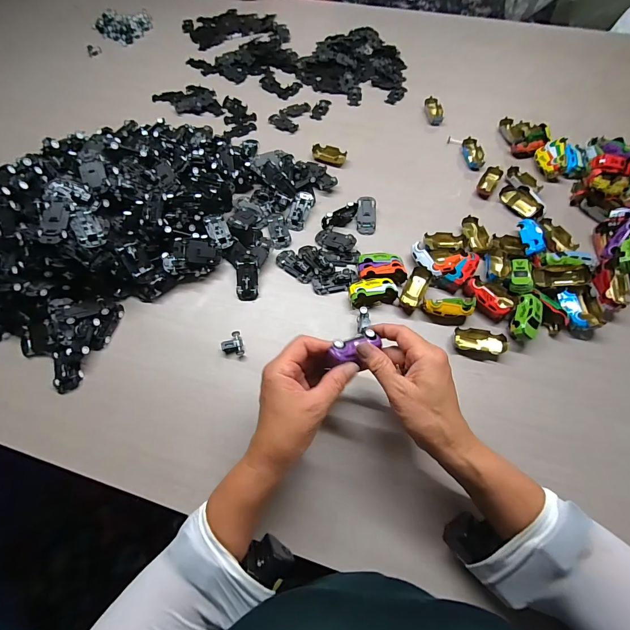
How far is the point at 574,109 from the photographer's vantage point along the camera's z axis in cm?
68.7

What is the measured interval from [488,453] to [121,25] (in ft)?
3.986

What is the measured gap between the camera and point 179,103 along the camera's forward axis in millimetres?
666

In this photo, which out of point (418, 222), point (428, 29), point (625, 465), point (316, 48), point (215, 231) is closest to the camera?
point (625, 465)

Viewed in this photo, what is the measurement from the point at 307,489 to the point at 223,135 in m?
0.624

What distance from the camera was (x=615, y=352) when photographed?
1.460 feet

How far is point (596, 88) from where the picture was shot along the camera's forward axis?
2.362 feet

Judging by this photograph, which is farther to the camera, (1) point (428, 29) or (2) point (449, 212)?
(1) point (428, 29)

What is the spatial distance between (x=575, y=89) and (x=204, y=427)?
3.270ft

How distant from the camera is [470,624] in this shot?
0.738ft

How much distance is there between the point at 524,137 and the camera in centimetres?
61.1

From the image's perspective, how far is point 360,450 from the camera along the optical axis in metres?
0.390

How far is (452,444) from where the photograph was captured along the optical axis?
28.3 cm

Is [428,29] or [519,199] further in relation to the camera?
[428,29]

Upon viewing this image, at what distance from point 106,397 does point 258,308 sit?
0.222 metres

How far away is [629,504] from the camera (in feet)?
1.160

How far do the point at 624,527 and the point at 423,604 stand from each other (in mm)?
261

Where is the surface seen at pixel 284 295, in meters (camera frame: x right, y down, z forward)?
(-0.045, -0.028, 0.478)

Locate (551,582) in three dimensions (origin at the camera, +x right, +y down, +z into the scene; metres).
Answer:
(0.185, 0.210, 0.270)

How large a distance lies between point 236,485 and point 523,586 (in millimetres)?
251

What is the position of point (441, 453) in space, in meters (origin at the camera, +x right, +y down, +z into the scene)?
(0.106, 0.116, 0.283)

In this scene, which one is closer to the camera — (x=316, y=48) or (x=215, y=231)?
(x=215, y=231)

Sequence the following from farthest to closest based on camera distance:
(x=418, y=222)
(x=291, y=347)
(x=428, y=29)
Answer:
(x=428, y=29) → (x=418, y=222) → (x=291, y=347)
